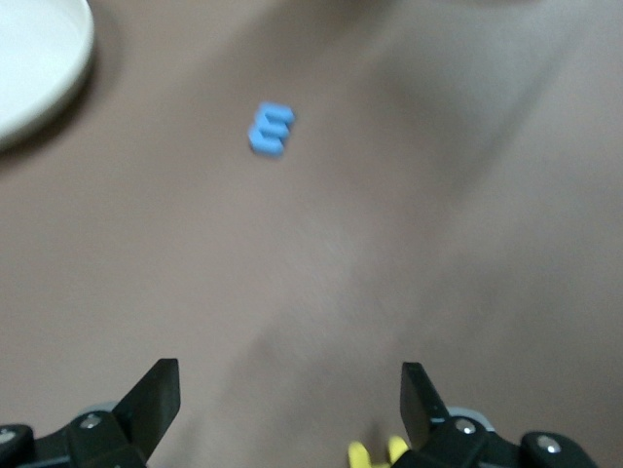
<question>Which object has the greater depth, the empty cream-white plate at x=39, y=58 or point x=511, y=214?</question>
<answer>The empty cream-white plate at x=39, y=58 lies farther out.</answer>
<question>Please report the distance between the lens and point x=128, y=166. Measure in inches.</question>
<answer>Approximately 10.0 inches.</answer>
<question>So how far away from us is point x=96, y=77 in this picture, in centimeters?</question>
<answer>It's about 28.6 centimeters away.</answer>
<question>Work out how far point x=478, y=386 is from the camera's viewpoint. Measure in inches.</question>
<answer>About 8.1 inches from the camera.</answer>
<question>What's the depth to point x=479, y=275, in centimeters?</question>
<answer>Looks like 23.1 centimeters.</answer>
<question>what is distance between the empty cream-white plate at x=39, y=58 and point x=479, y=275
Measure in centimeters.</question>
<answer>It's about 35.5 centimeters.</answer>
